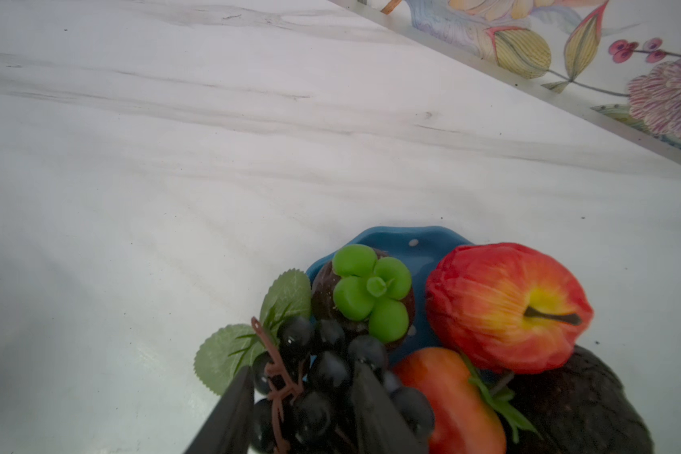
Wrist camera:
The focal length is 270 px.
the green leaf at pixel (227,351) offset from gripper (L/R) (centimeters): 3.4 left
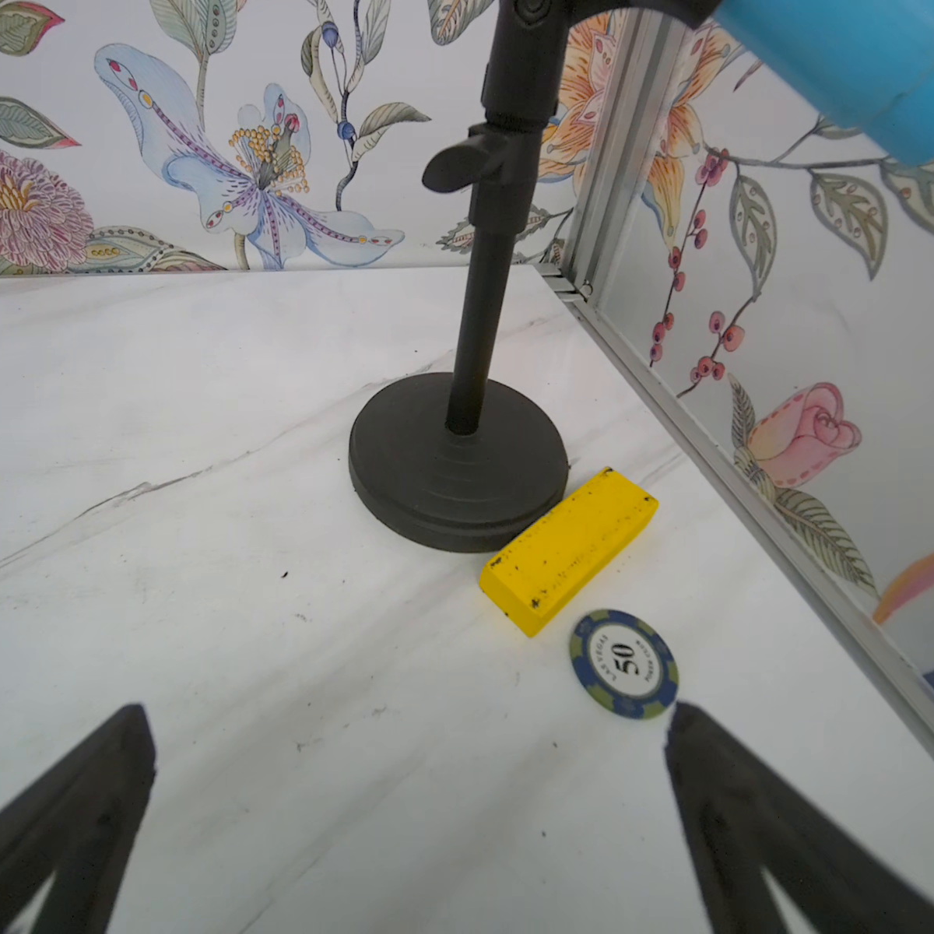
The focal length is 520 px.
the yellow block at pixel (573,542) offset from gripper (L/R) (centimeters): 7.0 right
